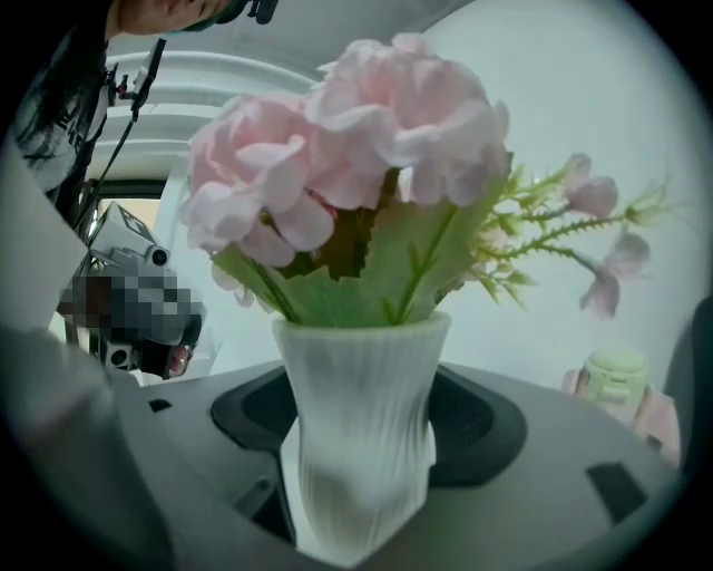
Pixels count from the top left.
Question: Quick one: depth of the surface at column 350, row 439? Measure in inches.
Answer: 2.5 in, roughly.

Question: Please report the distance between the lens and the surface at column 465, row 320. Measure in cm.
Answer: Its depth is about 38.5 cm.

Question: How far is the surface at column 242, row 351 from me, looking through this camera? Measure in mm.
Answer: Approximately 582 mm.

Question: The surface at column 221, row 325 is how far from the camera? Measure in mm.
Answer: Approximately 705 mm.

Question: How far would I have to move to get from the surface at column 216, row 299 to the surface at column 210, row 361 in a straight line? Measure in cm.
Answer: approx 30.7 cm

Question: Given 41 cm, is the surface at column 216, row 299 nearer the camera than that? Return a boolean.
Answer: False

